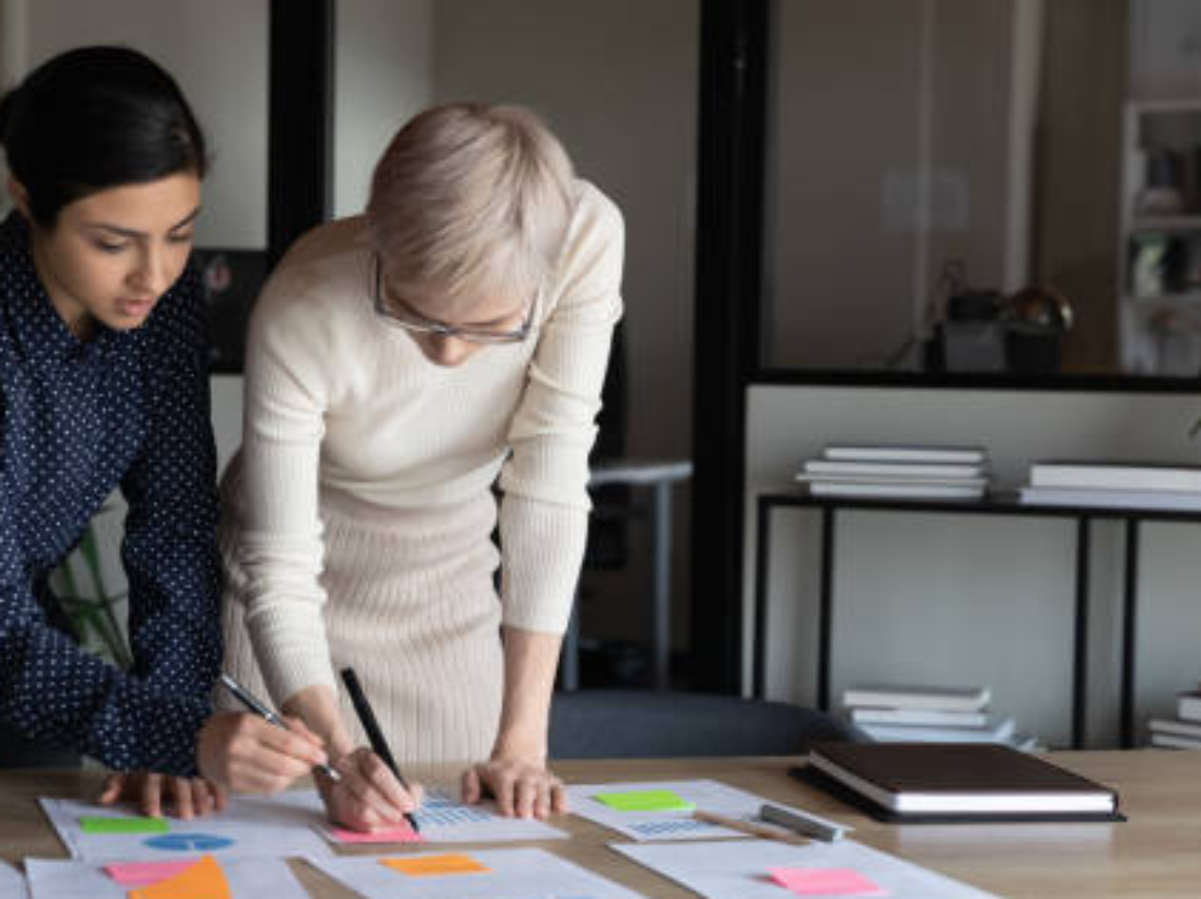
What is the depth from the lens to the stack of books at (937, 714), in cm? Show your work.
Edge pixels: (841, 709), (1014, 719)
Real size across the view ≈ 31.9 cm
Apparent size = √((1014 - 841)² + (719 - 709)²) = 173 px
Focal length ≈ 1870 px
Distance from the camera = focal length × real size / apparent size = 1870 × 31.9 / 173 = 344.8 cm
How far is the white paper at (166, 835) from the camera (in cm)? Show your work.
Edge pixels: (53, 829), (318, 835)
Real size across the view ≈ 22.9 cm
Apparent size = √((318 - 53)² + (835 - 829)²) = 265 px
Distance from the camera = focal length × real size / apparent size = 1870 × 22.9 / 265 = 161.6 cm
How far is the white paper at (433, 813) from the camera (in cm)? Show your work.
Edge pixels: (294, 815), (548, 824)
Real size across the view ≈ 22.8 cm
Apparent size = √((548 - 294)² + (824 - 815)²) = 254 px
Distance from the camera = focal length × real size / apparent size = 1870 × 22.8 / 254 = 167.9 cm
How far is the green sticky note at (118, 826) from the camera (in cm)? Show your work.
Edge pixels: (79, 825), (168, 825)
Real size across the view ≈ 7.8 cm
Apparent size = 168 - 79 = 89 px
Distance from the camera = focal length × real size / apparent size = 1870 × 7.8 / 89 = 163.9 cm
